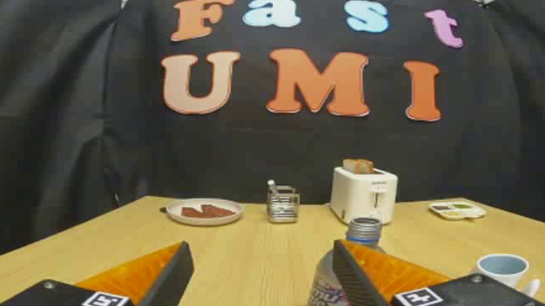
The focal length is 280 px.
Guess how far the small tray seen at <456, 209> is from the lens. Answer: ~66.3 centimetres
What's the distance from my viewpoint to the white toaster seen at <365, 194>? Answer: ~61.3 centimetres
Check if the wooden table seen at <247, 291> is closer to camera than the small juice bottle seen at <331, 296>. Answer yes or no. Answer: no
How far are the plate seen at <203, 212> and the wooden table seen at <247, 291> from each other? Answer: ~40.7 centimetres
Find the depth of point <174, 174>. Answer: ~90.2 centimetres
Tell me if point <258, 29> is nearer to the camera than 140 centimetres. Answer yes or no. Answer: yes
how far is the white toaster seen at <365, 194> from the small juice bottle seen at <331, 296> in real life Answer: ~44.0 centimetres
